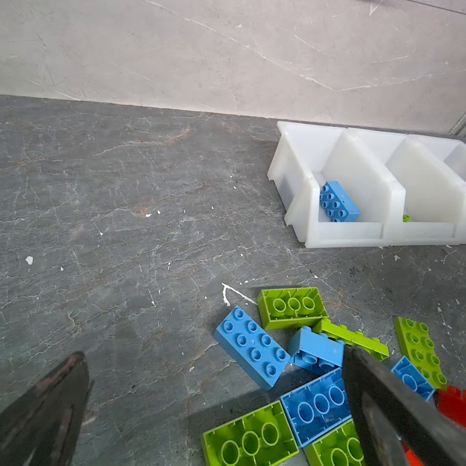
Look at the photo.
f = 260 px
Q: If the narrow lime green lego at (417,345) tows the blue brick at (259,355) behind it, which way is the pair heading in the image, right or left?
A: right
Q: Which direction should a lid resting on the narrow lime green lego at (417,345) be shifted in the image to cover the green brick at (254,440) instead, left or right?
A: left
